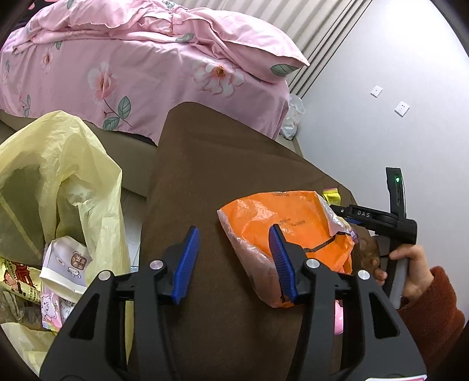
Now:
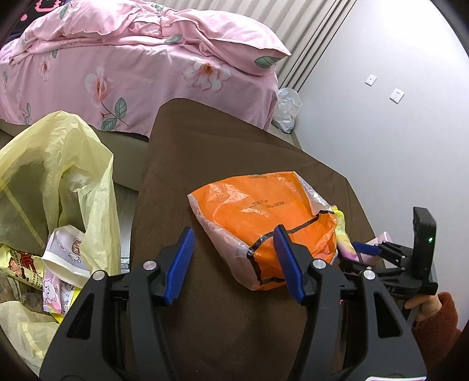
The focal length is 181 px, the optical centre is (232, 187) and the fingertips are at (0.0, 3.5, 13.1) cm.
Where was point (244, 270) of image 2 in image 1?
[270, 288]
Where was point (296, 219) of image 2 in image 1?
[316, 238]
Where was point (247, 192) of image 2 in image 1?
[273, 209]
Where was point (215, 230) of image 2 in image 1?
[247, 248]
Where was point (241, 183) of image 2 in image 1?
[266, 200]
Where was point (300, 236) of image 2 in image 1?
[319, 255]
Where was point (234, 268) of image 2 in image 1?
[260, 286]
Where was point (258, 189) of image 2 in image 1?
[281, 207]
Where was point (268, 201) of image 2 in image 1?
[291, 219]
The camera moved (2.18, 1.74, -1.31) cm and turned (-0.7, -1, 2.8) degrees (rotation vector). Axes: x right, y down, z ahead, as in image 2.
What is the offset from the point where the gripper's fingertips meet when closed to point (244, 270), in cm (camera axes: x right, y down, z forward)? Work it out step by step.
In image 1: (270, 288)
Lens distortion: too large to triangulate
Depth ~ 13.1 cm
Right of the camera ~ 0.9 cm
Down from the camera ~ 6.6 cm
Offset = (right, down, depth) - fingertips = (0.9, 6.6, 13.1) - (0.0, 3.5, 13.1) = (0.9, 3.1, 0.0) cm
Between the fingers? no
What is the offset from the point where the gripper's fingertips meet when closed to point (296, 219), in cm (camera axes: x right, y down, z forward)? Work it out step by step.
In image 1: (316, 238)
Lens distortion: too large to triangulate
Depth ~ 17.3 cm
Right of the camera ~ 6.5 cm
Down from the camera ~ 3.2 cm
Offset = (right, down, depth) - fingertips = (6.5, 3.2, 17.3) - (0.0, 3.5, 13.1) = (6.5, -0.3, 4.2) cm
Between the fingers? no
